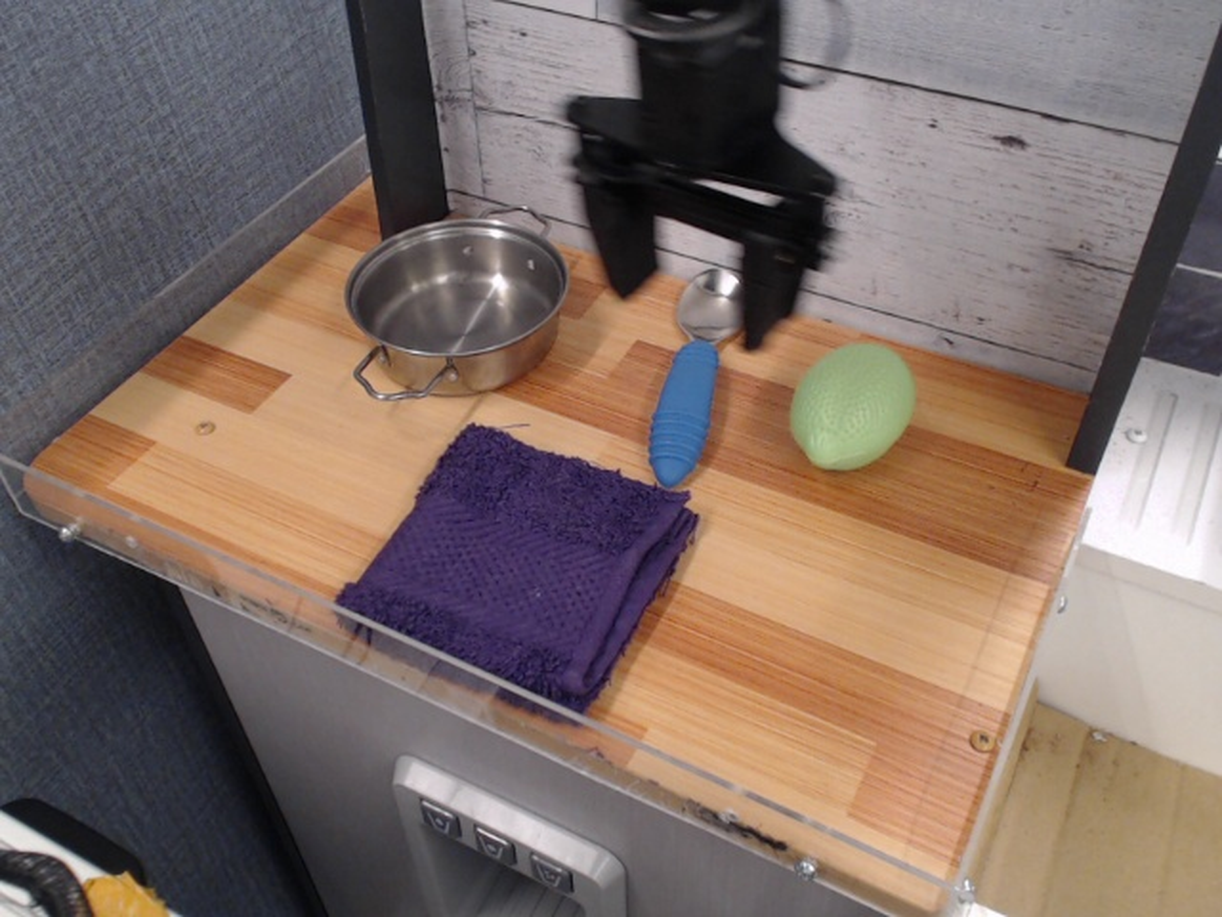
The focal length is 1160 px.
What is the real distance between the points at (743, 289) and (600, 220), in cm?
5.9
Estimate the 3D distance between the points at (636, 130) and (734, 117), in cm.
3.7
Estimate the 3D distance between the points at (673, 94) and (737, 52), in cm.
2.3
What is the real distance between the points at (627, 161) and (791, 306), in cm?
7.7
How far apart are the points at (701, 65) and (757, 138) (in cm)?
4.2
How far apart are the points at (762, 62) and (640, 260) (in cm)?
9.1
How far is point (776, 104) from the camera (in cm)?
38.4
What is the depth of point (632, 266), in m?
0.428
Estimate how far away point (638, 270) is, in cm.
43.3
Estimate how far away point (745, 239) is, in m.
0.370
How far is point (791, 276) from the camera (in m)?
0.401
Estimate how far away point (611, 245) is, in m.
0.412
